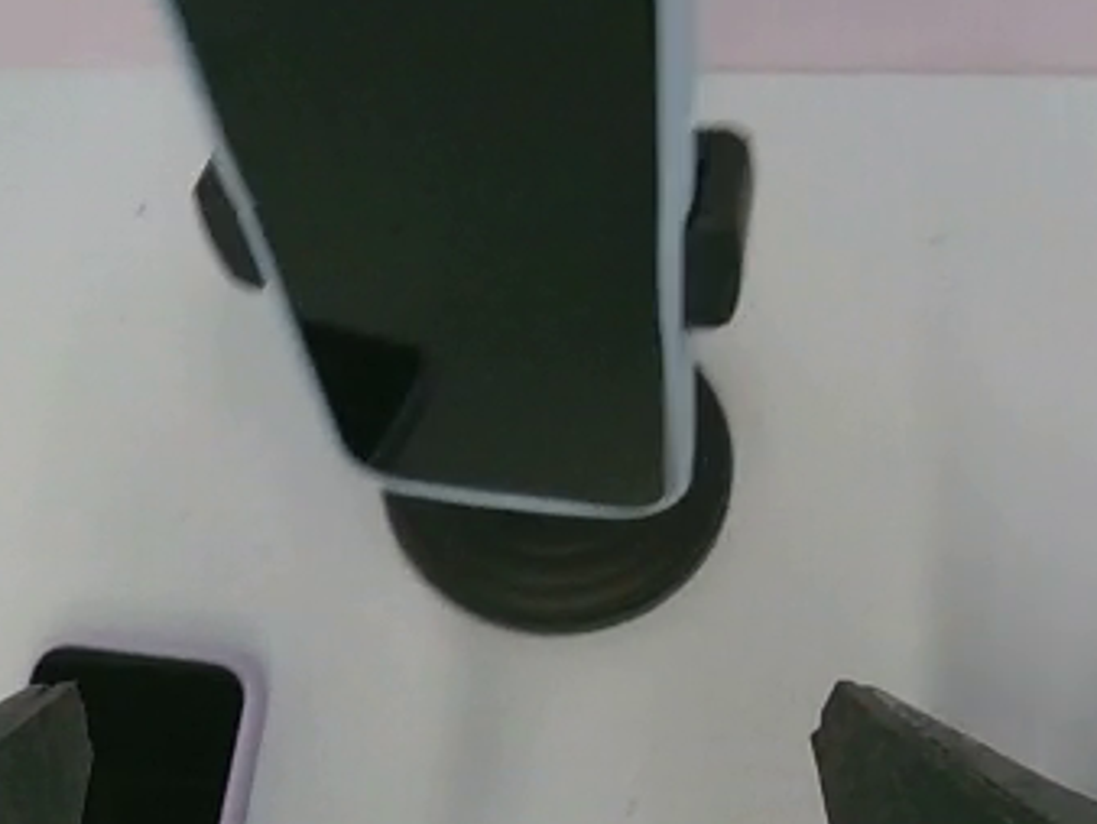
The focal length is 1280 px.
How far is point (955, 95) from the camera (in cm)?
44.9
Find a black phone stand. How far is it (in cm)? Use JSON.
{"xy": [559, 546], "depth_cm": 39.1}
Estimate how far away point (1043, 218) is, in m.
0.431
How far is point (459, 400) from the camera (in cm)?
24.3
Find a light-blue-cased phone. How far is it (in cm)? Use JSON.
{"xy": [433, 137], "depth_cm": 18.6}
